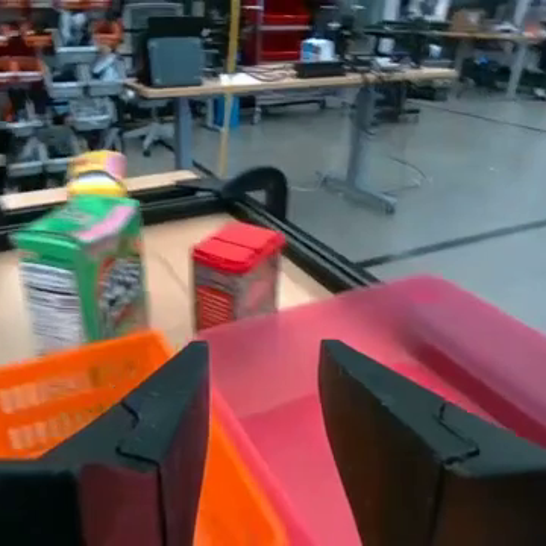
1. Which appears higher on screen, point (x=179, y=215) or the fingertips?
Point (x=179, y=215).
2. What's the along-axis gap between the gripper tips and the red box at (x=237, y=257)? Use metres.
0.210 m.
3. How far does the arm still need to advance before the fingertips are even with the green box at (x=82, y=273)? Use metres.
0.153 m.
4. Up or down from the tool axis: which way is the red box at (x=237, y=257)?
Down.
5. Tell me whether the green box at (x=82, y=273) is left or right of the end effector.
Left.
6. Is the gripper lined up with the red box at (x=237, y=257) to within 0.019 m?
No.
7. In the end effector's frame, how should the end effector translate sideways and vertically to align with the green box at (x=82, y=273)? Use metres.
Left: 0.082 m, then down: 0.037 m.
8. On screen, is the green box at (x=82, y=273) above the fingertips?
Yes.
